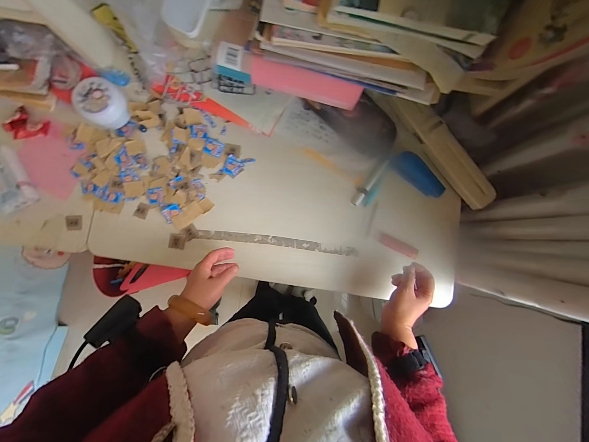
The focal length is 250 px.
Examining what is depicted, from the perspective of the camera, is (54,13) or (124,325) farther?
(54,13)

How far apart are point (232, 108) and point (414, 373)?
1.965ft

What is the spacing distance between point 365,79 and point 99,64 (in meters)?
0.559

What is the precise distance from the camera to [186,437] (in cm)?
14.6

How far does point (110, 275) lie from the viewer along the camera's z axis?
99.2 cm

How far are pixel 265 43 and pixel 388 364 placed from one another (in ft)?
1.748

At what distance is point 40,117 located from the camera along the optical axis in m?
0.542

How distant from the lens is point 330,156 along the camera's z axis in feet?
1.837

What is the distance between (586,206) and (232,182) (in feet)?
1.990

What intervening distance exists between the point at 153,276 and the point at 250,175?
0.643m

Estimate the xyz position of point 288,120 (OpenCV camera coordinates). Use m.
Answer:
(-0.014, -0.226, 0.561)

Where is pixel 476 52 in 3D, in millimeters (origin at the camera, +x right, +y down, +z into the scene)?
(270, -250, 369)

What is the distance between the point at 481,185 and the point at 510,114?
6.32 inches

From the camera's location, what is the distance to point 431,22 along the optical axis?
0.337 meters

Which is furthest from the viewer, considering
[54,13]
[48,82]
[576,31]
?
[48,82]

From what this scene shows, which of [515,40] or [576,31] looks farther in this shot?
[515,40]

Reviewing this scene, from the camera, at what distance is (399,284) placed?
1.502 feet

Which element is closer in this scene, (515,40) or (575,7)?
(575,7)

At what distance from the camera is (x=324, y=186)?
1.837 ft

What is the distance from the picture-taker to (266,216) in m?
0.559

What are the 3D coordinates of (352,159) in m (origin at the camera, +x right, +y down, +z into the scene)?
(0.129, -0.136, 0.554)

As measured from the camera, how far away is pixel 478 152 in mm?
687

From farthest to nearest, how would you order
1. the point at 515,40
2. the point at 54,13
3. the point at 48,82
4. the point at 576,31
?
the point at 48,82
the point at 54,13
the point at 515,40
the point at 576,31
